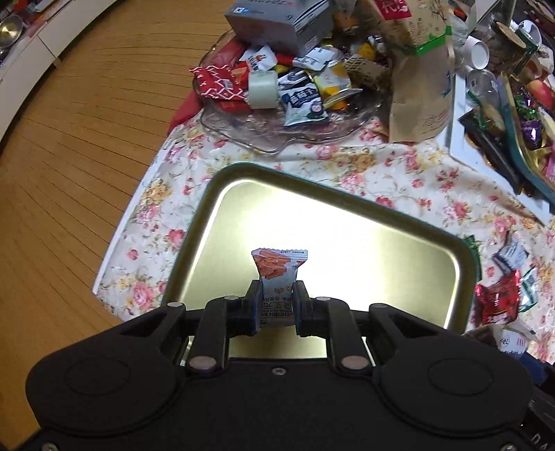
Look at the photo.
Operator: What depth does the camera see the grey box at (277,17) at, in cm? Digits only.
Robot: 22.6
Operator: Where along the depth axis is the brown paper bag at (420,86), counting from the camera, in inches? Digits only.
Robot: 8.8
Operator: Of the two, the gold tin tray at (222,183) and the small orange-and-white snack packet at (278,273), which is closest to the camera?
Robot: small orange-and-white snack packet
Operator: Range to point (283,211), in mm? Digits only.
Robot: 268
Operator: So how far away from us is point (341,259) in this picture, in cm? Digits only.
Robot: 25.6
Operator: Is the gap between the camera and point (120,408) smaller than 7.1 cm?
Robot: Yep.
